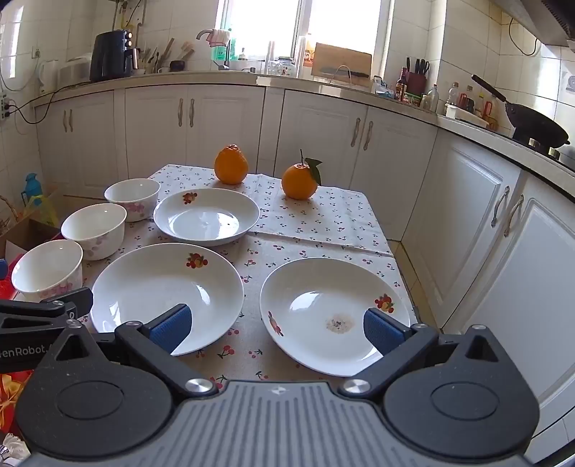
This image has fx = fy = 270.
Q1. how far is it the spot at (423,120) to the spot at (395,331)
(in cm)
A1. Around 126.1 centimeters

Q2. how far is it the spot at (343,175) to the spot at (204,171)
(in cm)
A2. Around 78.5 centimeters

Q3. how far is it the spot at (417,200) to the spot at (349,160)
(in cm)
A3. Around 43.0 centimeters

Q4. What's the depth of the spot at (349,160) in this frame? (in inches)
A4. Around 47.2 inches

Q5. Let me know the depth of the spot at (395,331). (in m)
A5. Around 0.097 meters

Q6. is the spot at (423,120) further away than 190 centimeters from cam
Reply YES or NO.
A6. NO

